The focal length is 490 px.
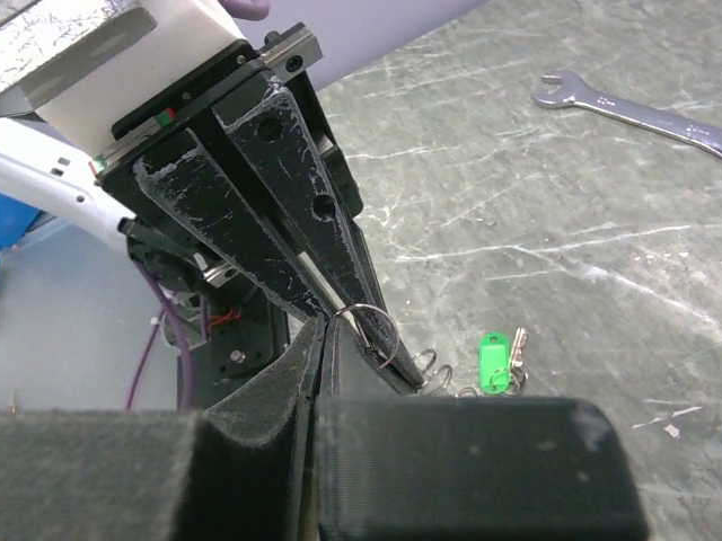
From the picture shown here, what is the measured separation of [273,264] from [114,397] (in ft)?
1.448

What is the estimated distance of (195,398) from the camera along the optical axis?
0.463 meters

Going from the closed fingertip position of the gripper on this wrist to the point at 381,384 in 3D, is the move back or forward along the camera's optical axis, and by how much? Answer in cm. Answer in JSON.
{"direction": "back", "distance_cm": 5.7}

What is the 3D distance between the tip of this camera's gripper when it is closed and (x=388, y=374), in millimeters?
43

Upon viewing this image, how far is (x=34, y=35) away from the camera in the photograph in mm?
98

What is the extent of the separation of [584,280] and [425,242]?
13.9cm

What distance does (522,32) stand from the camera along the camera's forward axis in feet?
1.779

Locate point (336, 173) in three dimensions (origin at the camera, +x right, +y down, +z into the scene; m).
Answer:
(-0.010, -0.040, 0.198)

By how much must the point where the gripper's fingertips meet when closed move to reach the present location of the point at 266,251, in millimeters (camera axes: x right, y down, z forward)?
(-22, -24, 12)

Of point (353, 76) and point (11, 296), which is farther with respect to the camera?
point (11, 296)

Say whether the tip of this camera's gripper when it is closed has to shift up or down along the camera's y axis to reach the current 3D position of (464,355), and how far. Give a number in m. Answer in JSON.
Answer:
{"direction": "down", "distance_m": 0.049}

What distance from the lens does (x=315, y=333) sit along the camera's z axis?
128 millimetres

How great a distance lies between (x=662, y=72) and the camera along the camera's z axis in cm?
44.1

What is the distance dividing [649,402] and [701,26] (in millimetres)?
358

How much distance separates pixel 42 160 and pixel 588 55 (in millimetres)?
504

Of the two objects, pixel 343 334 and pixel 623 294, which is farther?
pixel 623 294

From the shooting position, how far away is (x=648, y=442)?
0.309 metres

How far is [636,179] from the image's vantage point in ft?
1.313

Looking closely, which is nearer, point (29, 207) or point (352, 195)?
point (352, 195)

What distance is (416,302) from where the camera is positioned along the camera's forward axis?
426 millimetres

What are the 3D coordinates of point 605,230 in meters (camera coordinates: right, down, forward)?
(0.193, -0.032, 0.389)

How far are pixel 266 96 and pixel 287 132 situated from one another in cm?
1.2

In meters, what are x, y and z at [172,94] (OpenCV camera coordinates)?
(-0.055, -0.051, 0.140)

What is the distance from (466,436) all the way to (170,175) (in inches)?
5.07

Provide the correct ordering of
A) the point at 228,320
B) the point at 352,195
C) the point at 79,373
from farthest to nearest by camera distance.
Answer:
1. the point at 79,373
2. the point at 228,320
3. the point at 352,195

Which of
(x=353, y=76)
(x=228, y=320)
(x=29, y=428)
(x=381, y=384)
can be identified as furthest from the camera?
(x=353, y=76)

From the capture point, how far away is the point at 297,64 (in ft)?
0.515
